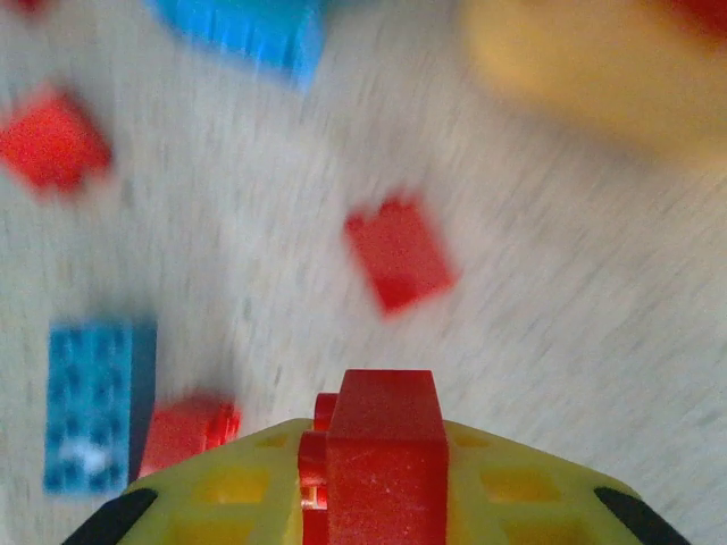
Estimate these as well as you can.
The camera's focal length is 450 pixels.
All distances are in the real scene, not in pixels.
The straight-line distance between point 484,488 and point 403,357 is 4 inches.
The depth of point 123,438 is 6 inches.
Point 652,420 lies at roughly 7 inches from the camera.
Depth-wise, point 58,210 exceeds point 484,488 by 5 inches.
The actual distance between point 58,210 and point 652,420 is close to 10 inches.
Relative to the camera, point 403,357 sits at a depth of 7 inches.
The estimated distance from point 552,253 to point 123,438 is 7 inches.
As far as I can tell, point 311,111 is 7 inches from the camera.
